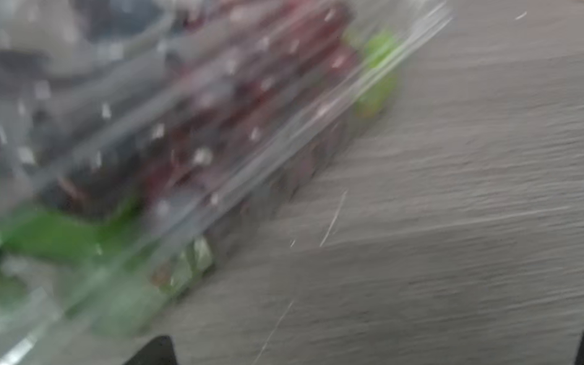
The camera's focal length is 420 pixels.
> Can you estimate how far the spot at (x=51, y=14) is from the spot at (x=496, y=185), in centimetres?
Approximately 19.7cm.
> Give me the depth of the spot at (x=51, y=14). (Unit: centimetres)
The spot at (x=51, y=14) sits about 16.6cm away.
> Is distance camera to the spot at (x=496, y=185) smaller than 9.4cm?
No
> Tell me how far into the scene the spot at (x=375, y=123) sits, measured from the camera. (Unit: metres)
It's roughly 0.222m from the lens.
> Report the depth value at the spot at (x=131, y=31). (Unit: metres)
0.158m or so.
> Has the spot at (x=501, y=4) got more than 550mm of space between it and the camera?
No
